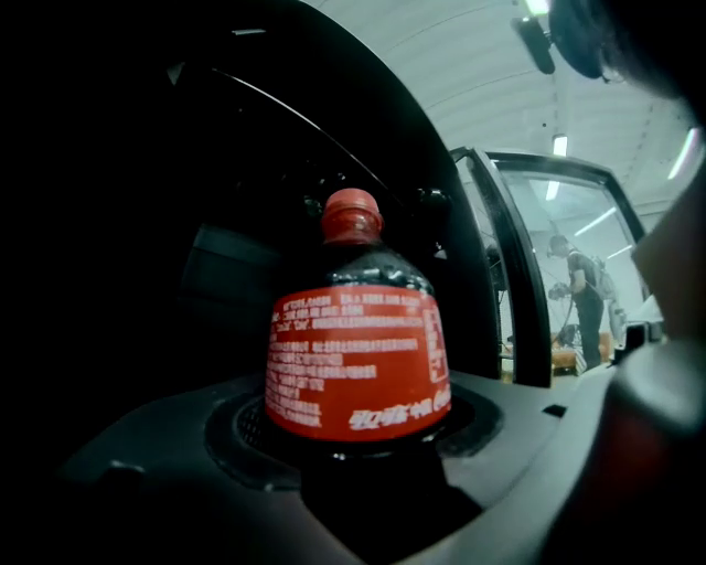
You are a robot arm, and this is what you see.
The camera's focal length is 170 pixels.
3D distance between the spot at pixel (453,184) and the spot at pixel (260,243) ... 13.5 in.
the spot at pixel (239,276) camera distance ... 9.7 in.
distant one of the spot at pixel (464,257), the spot at pixel (260,243) ... The spot at pixel (260,243).
the spot at pixel (453,184) depth ... 8.6 in.
